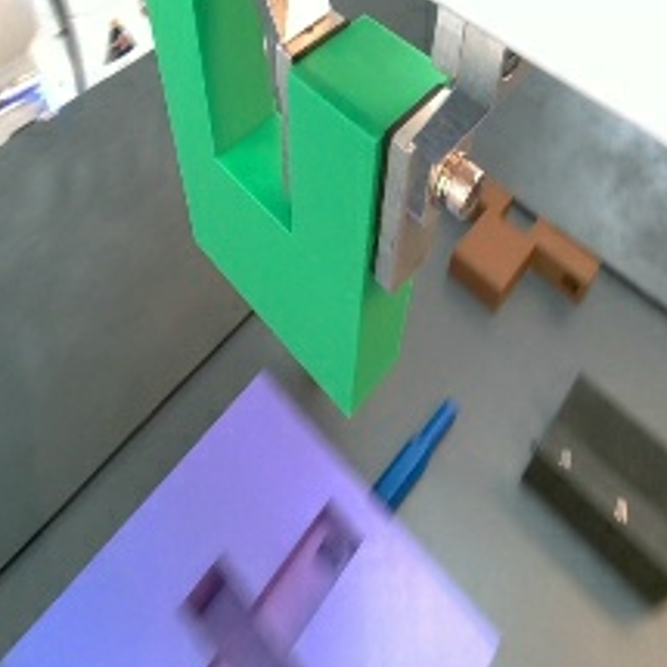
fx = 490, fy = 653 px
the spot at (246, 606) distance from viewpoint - 351 millimetres
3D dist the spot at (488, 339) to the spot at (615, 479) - 144 millimetres
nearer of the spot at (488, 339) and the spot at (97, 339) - the spot at (97, 339)
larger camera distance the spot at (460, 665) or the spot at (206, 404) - the spot at (206, 404)
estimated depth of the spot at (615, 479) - 427 millimetres
